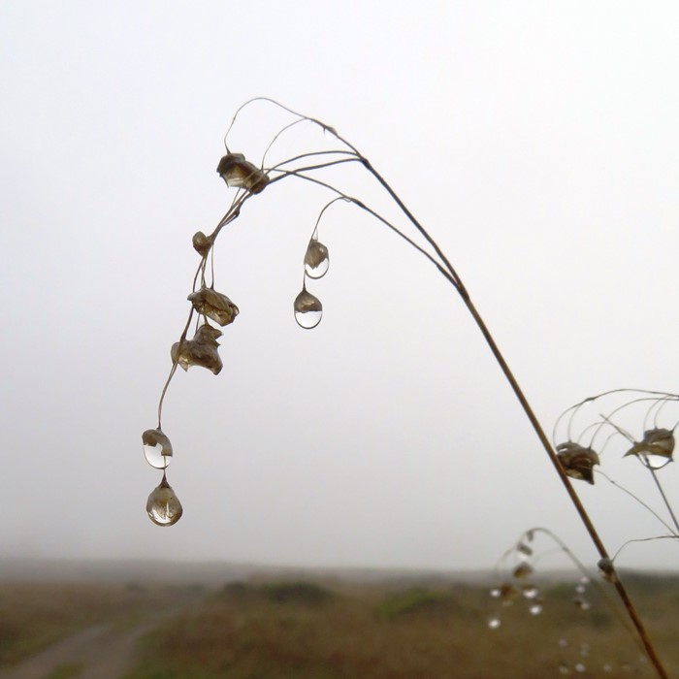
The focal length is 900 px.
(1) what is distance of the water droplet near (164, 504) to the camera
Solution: about 3.7 inches
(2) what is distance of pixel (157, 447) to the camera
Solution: about 3.8 inches
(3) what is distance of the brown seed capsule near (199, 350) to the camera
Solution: about 4.0 inches
